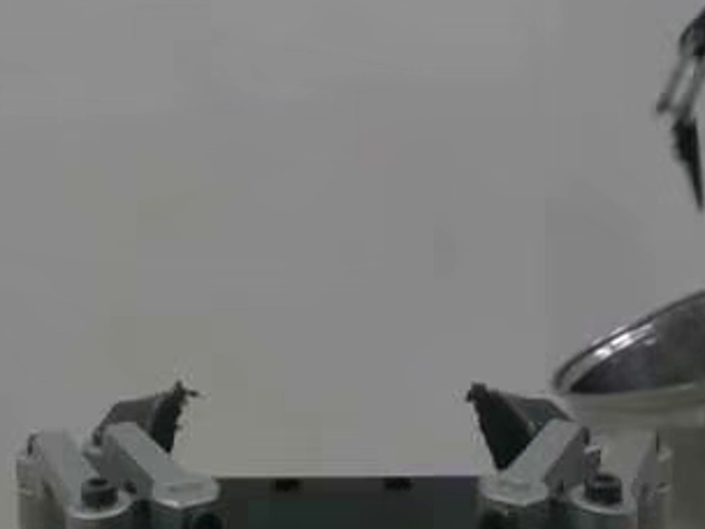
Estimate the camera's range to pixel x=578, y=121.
About 68.4 cm
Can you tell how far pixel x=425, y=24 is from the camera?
About 63.8 cm
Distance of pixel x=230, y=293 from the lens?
About 62.0 cm
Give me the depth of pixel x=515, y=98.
About 66.5 cm
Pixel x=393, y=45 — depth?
About 63.4 cm
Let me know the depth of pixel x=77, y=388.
About 60.2 cm
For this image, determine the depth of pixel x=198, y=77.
About 60.4 cm
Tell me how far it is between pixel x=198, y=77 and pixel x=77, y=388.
About 26.8 cm
